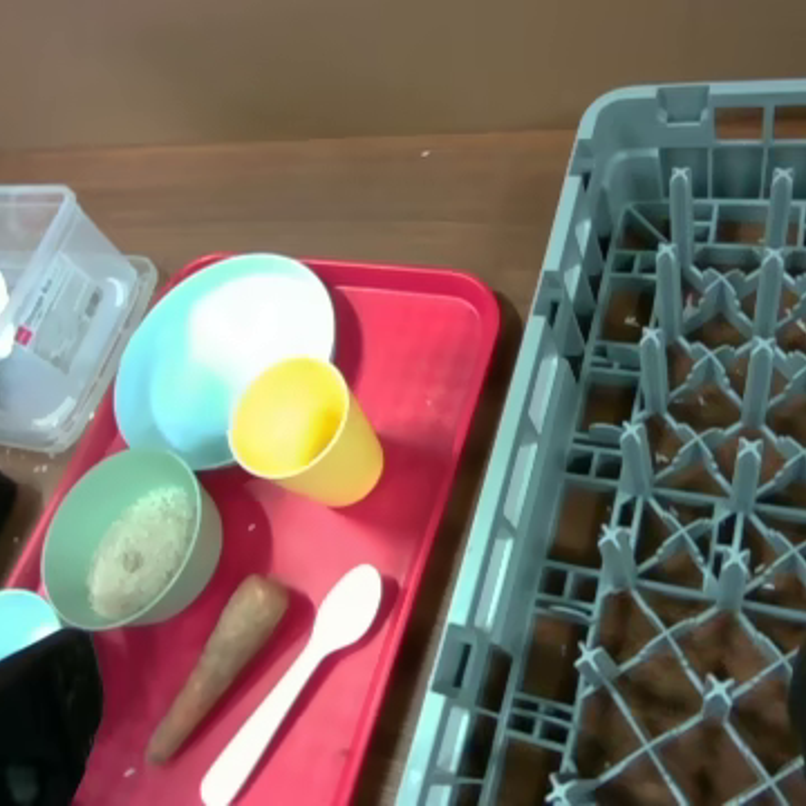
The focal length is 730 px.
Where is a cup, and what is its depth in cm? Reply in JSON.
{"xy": [330, 457], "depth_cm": 40.2}
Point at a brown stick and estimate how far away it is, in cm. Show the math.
Pixel: (256, 607)
Edge pixels: (164, 760), (270, 583)
Apparent span = √((270 - 164)² + (760 - 583)²) = 206 px
True span ≈ 11.8 cm
Depth = focal length · true span / apparent span = 730 · 11.8 / 206 = 41.8 cm
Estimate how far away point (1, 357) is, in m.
0.511
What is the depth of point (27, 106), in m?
0.727
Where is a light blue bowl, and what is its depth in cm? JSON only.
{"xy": [7, 619], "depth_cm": 47.0}
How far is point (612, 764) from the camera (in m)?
0.354
